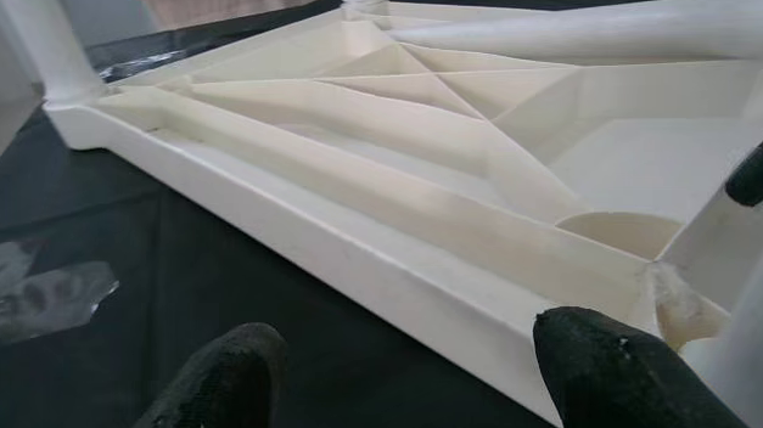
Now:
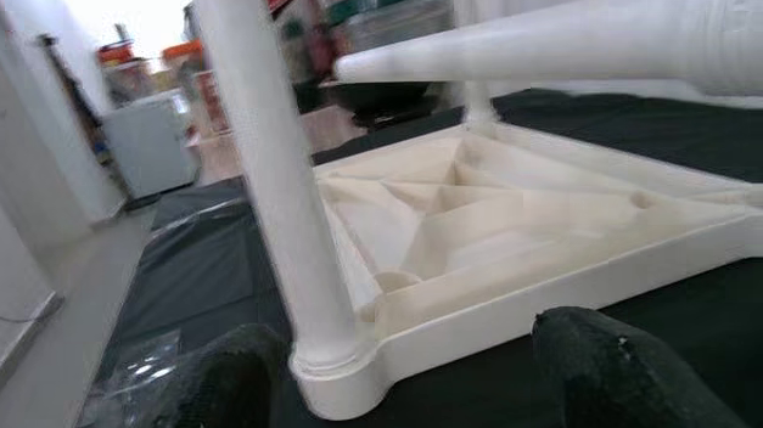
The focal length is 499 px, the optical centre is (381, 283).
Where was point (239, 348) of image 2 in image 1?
on the gripper
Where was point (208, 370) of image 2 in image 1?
on the gripper
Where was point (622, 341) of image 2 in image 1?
on the gripper
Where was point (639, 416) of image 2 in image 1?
on the gripper
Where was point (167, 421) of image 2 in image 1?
on the gripper
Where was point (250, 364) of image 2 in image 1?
on the gripper
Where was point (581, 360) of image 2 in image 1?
on the gripper
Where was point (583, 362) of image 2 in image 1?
on the gripper
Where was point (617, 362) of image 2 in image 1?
on the gripper
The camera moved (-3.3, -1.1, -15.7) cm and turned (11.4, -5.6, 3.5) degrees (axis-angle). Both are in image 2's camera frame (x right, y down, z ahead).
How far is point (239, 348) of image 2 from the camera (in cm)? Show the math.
Match in image 1: it moves with the camera, so can't triangulate
Depth ≈ 8.6 cm
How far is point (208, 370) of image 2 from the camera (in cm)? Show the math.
Match in image 1: it moves with the camera, so can't triangulate
Depth ≈ 7.7 cm
